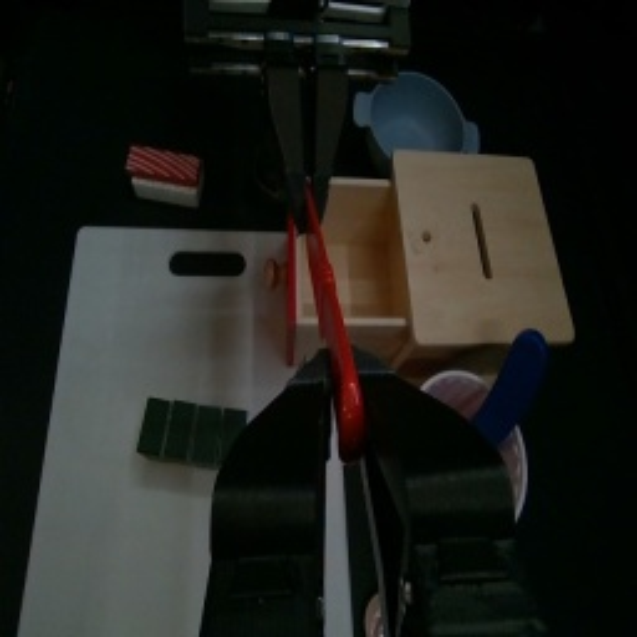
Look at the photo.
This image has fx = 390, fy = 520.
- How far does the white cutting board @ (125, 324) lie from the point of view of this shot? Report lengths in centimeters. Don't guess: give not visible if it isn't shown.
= 36.6
